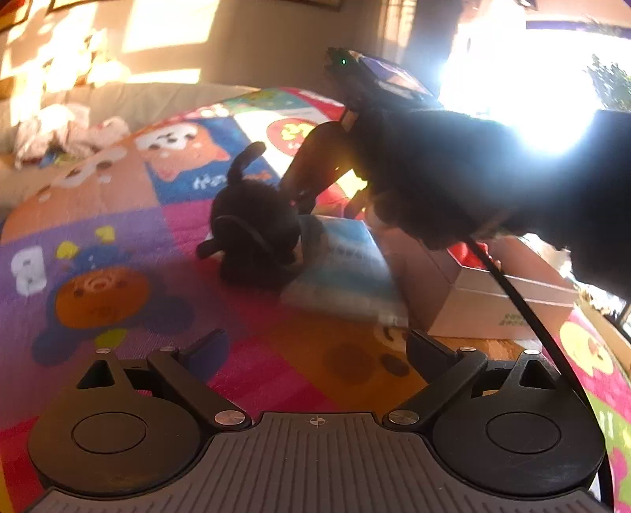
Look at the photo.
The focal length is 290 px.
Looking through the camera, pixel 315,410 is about 6.2 inches away.
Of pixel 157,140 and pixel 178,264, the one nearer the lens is pixel 178,264.
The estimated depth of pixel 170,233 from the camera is 11.1 inches.
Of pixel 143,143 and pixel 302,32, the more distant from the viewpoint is pixel 302,32.
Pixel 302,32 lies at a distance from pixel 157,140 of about 47.7 inches.
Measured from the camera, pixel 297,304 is 9.5 inches away.
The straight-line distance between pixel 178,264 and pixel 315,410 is 7.0 inches.
